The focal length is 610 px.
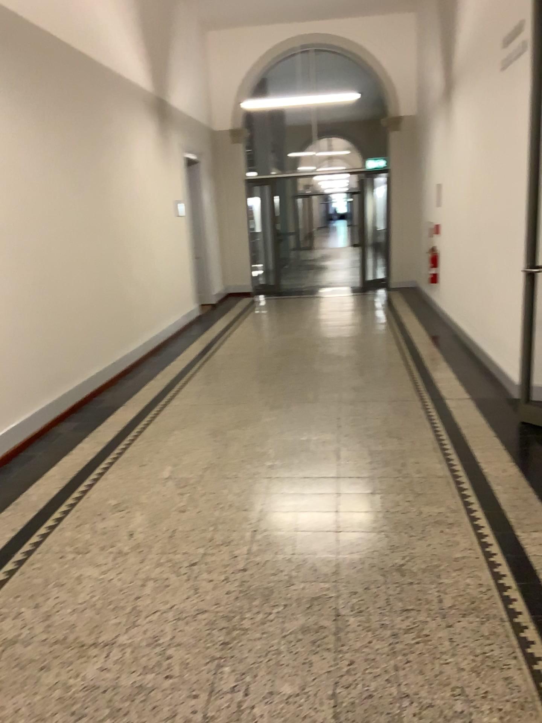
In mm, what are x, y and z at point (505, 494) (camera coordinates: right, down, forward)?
(1216, 703, 3164)

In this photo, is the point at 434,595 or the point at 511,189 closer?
the point at 434,595

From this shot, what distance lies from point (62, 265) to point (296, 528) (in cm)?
310

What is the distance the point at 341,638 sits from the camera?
85.5 inches

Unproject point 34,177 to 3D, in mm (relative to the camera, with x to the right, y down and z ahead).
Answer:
(-1747, -1330, 4449)

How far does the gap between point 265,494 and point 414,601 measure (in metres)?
1.16

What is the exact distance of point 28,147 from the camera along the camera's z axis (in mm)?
4359

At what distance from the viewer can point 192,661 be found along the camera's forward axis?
2.11 metres

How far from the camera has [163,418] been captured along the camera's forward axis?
15.3 feet

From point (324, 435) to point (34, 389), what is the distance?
214 centimetres

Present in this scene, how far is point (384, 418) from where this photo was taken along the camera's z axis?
439cm

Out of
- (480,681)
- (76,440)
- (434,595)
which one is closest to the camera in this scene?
(480,681)

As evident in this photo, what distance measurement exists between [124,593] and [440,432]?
2.37m

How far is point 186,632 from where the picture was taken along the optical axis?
2.25 m

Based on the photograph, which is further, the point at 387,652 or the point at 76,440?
the point at 76,440

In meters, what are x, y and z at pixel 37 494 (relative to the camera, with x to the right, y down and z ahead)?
(-1.35, 0.77, 3.47)

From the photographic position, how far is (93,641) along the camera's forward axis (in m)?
2.23

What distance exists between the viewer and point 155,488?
3.47 m

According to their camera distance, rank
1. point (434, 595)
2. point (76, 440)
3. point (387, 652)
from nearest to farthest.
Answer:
point (387, 652), point (434, 595), point (76, 440)

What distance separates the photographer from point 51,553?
2844 mm

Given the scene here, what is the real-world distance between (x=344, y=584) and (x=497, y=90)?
4.06m

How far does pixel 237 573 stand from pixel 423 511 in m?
1.01

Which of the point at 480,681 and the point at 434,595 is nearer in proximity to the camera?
the point at 480,681
